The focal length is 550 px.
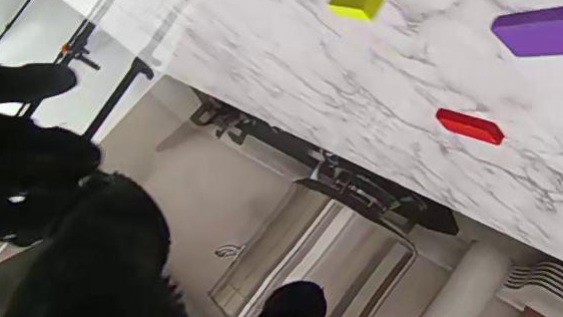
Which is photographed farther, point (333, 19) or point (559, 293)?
point (559, 293)

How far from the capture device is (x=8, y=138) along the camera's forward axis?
0.258 meters

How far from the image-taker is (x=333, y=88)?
0.482 metres

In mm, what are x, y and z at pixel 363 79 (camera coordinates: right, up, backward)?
(62, 59, -405)

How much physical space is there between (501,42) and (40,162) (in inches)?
8.62

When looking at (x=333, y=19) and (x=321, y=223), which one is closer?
(x=333, y=19)

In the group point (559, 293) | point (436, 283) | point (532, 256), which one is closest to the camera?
point (559, 293)

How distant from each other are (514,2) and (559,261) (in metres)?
0.509

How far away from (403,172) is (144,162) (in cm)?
62.1

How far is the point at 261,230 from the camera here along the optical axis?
90.2cm

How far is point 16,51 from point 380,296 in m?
4.315

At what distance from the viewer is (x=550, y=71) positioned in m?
0.229

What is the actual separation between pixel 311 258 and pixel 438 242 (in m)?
0.194

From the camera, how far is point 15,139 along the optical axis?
26.2 cm

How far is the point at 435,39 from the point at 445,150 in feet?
0.654

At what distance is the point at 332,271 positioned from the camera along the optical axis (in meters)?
0.787

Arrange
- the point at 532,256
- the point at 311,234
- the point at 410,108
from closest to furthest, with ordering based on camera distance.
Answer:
1. the point at 410,108
2. the point at 532,256
3. the point at 311,234

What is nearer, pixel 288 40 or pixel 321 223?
pixel 288 40

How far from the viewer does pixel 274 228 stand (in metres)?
0.891

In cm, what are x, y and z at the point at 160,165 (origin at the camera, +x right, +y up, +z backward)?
(-23.5, -1.1, -111.7)

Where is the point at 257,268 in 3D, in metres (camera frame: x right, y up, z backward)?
(-0.033, -0.169, -0.865)

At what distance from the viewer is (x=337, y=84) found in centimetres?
45.9

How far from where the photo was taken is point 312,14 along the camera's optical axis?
13.48 inches
